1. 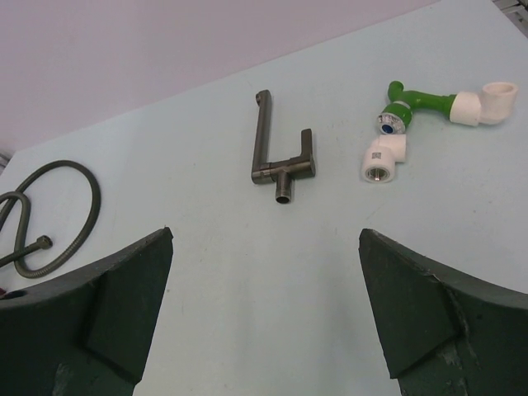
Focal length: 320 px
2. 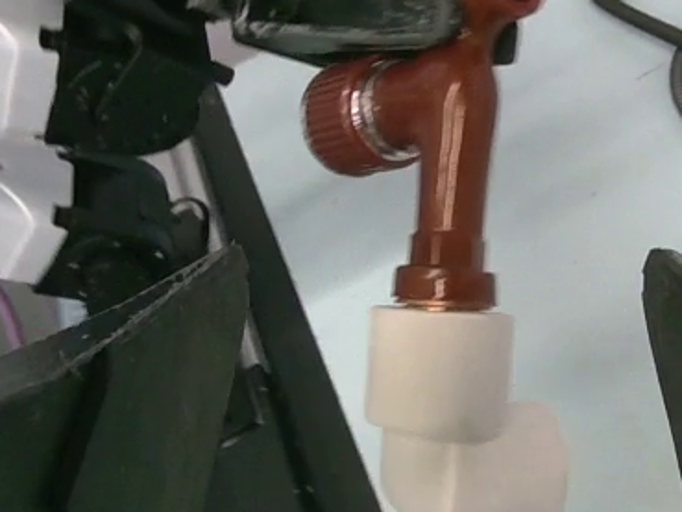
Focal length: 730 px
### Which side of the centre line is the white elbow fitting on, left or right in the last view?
Right

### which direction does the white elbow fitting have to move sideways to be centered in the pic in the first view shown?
Left

